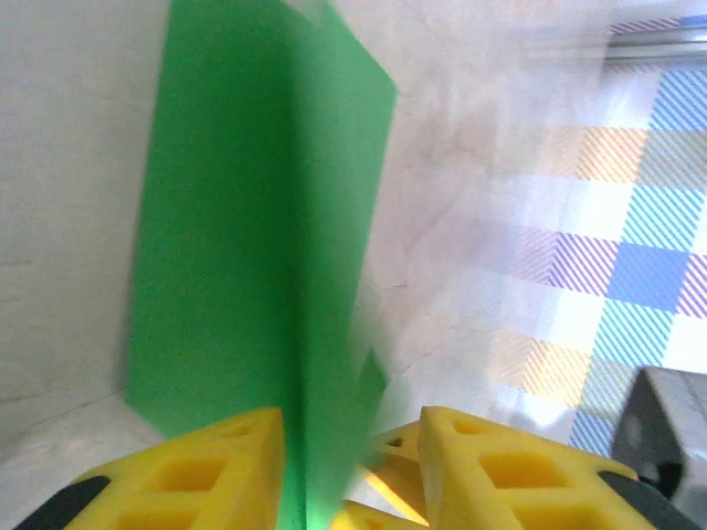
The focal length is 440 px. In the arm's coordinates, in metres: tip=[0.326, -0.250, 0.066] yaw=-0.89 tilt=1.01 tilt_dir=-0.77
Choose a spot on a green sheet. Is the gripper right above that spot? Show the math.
Green sheet: pixel (273, 109)
Spot straight below the gripper: (211, 370)
Error right in the image ≈ 0.031 m
Error up in the image ≈ 0.065 m
Image right, in the arm's axes = (cos(yaw), sin(yaw)) = (cos(-0.89), sin(-0.89)) = (0.629, -0.777)
Image up, in the arm's axes = (-sin(yaw), cos(yaw)) = (0.777, 0.629)
Move = error right × image right + error up × image up = 0.031 × (0.629, -0.777) + 0.065 × (0.777, 0.629) = (0.070, 0.017) m
Goal = tip + move = (0.326, -0.250) + (0.070, 0.017) = (0.396, -0.233) m
Distance to move = √(0.070² + 0.017²) = 0.072 m
Lined up (within 0.02 m)? 0.072 ≥ 0.02, so no
